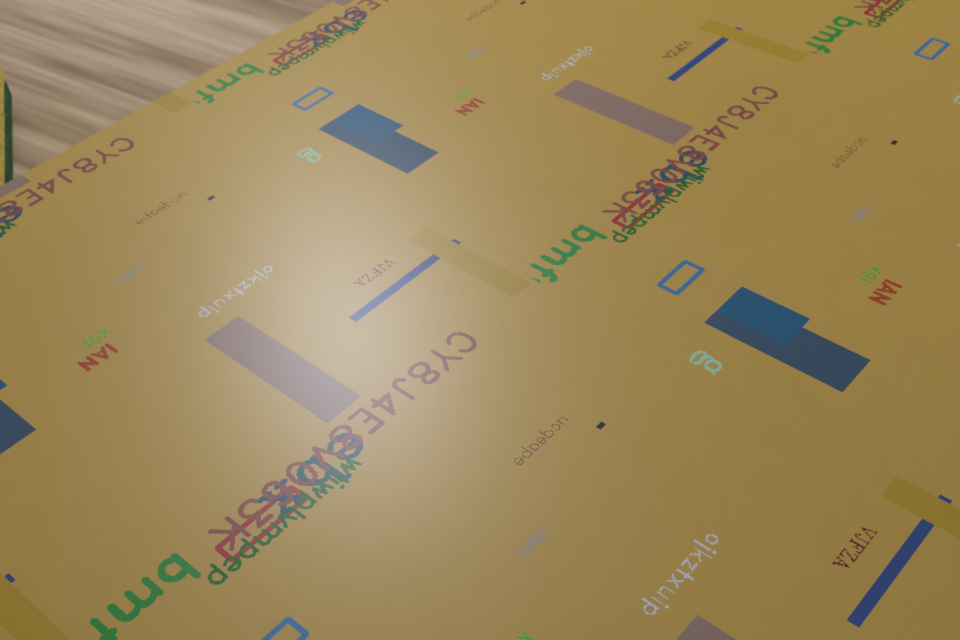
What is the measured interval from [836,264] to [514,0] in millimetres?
105

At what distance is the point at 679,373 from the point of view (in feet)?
0.591

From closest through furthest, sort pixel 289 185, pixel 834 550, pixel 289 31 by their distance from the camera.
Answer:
1. pixel 834 550
2. pixel 289 185
3. pixel 289 31

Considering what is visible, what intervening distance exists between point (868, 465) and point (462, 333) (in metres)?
0.063

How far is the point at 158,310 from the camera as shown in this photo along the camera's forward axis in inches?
7.74

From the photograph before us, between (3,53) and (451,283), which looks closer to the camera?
(451,283)

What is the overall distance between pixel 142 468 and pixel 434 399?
0.043 meters

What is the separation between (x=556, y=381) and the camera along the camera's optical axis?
18.0cm

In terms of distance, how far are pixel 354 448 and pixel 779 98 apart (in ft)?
0.373

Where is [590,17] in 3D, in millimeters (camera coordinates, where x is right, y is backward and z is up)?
(24, -258, 65)

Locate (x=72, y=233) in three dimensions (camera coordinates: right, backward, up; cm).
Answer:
(-7.2, -21.3, 1.5)

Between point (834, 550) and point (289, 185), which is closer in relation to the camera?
point (834, 550)

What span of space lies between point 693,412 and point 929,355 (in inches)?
1.48

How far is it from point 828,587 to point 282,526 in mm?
72

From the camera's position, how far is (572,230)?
20.6 cm

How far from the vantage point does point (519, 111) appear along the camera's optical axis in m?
0.233

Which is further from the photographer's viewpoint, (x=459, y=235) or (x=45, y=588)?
(x=459, y=235)

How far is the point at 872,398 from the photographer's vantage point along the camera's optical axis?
0.572 feet

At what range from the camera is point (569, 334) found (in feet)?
0.615

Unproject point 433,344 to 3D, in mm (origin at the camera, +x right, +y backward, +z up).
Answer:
(-7, -187, -4)

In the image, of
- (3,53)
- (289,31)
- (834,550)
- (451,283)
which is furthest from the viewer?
(3,53)

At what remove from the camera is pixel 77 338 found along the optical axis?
0.193 meters

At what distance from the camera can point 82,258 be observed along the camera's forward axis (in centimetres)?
20.7
